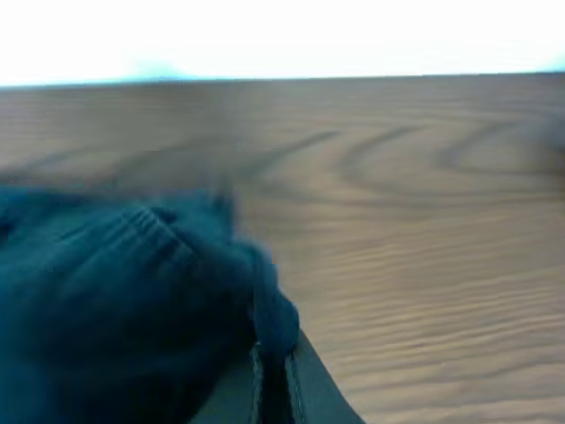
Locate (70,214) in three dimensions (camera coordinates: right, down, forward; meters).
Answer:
(-0.169, 0.002, 0.298)

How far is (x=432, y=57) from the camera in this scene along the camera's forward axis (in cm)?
39.4

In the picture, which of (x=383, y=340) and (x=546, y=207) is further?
(x=546, y=207)

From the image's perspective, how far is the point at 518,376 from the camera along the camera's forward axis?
1.050 ft

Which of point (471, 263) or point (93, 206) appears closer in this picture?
point (93, 206)

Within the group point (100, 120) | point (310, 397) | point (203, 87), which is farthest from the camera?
point (203, 87)

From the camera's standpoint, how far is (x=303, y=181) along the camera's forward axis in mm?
345

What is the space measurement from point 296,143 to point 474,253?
0.636 feet

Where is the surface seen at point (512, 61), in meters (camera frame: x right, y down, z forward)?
(0.257, -0.168, 0.429)

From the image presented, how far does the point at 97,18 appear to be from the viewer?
0.278 meters

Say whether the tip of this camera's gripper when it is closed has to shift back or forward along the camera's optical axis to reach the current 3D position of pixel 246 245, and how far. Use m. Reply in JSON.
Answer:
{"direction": "forward", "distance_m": 0.218}

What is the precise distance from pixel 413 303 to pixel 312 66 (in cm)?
23.9

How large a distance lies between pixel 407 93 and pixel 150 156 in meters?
0.270

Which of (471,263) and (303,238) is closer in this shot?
(303,238)

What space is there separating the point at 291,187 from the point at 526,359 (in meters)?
0.249

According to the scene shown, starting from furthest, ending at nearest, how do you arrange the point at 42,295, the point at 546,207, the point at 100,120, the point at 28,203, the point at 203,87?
the point at 546,207
the point at 203,87
the point at 100,120
the point at 28,203
the point at 42,295

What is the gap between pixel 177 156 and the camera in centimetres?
32.9

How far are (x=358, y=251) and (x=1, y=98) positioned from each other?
0.330 meters

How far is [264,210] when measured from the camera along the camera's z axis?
12.90 inches

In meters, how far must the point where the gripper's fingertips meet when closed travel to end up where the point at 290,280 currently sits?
0.217

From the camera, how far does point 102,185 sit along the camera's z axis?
0.307m

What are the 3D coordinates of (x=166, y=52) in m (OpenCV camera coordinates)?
(-0.099, -0.136, 0.322)

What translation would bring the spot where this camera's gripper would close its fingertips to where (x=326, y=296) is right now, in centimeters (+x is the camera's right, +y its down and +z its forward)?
(3.9, 3.5, 21.7)

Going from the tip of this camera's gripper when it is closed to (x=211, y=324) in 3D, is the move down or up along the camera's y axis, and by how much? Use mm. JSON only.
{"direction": "down", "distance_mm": 51}

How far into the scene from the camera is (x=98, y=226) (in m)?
0.296

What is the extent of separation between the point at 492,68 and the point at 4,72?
0.487m

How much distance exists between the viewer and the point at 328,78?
392 mm
